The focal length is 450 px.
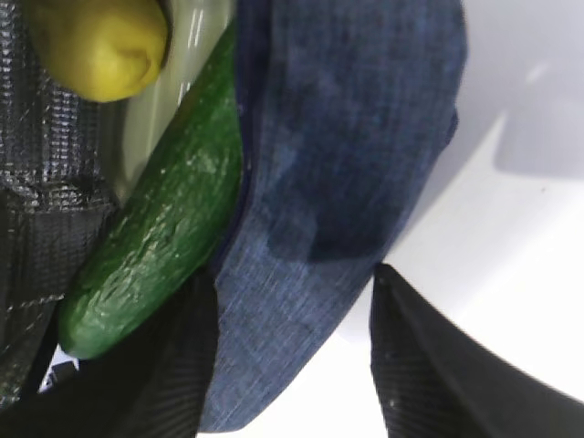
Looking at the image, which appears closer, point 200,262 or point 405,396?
point 405,396

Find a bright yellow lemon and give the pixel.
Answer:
[101, 41]

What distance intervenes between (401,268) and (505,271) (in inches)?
1.62

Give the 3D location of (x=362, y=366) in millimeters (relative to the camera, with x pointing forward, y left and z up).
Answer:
(209, -32, -76)

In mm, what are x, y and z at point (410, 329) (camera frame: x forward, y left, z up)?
(85, -22, -24)

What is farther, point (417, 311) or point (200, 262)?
point (200, 262)

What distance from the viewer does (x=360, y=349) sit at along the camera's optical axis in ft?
0.682

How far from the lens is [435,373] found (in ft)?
0.235

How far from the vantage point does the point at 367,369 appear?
20.6 cm

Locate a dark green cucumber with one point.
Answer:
(160, 229)

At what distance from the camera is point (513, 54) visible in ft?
0.449

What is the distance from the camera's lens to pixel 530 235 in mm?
145

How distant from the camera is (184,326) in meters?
0.088

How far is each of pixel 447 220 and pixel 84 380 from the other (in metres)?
0.131

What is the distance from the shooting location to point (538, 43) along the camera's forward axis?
131mm

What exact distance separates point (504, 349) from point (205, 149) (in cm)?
12.2

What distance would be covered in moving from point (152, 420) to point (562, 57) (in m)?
0.136

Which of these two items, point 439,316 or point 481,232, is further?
point 481,232

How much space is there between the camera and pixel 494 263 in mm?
155
